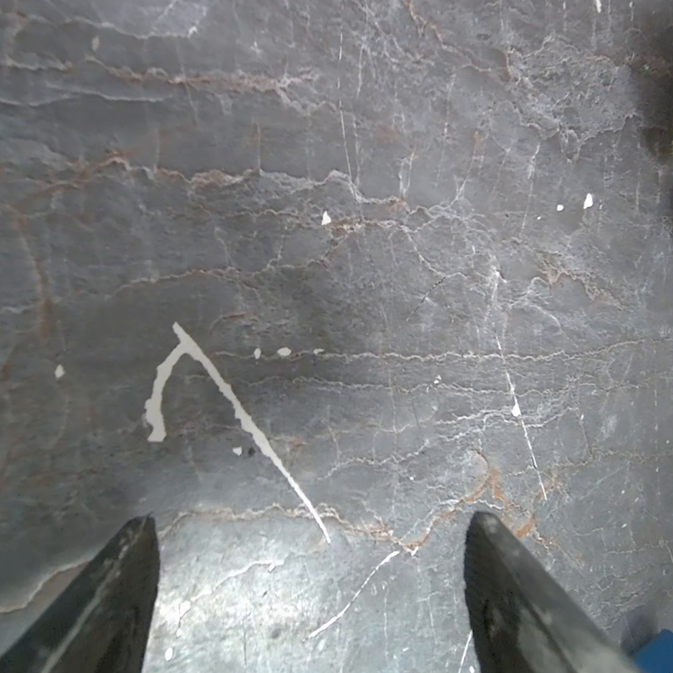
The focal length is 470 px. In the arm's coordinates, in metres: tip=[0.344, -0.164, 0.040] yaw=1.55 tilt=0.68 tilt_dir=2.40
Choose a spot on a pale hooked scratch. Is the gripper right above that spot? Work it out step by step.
Pale hooked scratch: pixel (184, 347)
Going straight down, the gripper lands at: (262, 498)
Gap right in the picture ≈ -0.020 m
Gap up in the picture ≈ 0.037 m
Picture right, in the arm's axes = (cos(yaw), sin(yaw)) = (cos(1.55), sin(1.55)) = (0.021, 1.000)
Picture up, in the arm's axes = (-sin(yaw), cos(yaw)) = (-1.000, 0.021)
Move = gap right × picture right + gap up × picture up = -0.020 × (0.021, 1.000) + 0.037 × (-1.000, 0.021) = (-0.037, -0.019) m
Target = tip + move = (0.344, -0.164) + (-0.037, -0.019) = (0.307, -0.183) m
Length of the move = √((-0.037)² + (-0.019)²) = 0.042 m
Lined up (within 0.02 m)? 0.042 ≥ 0.02, so no
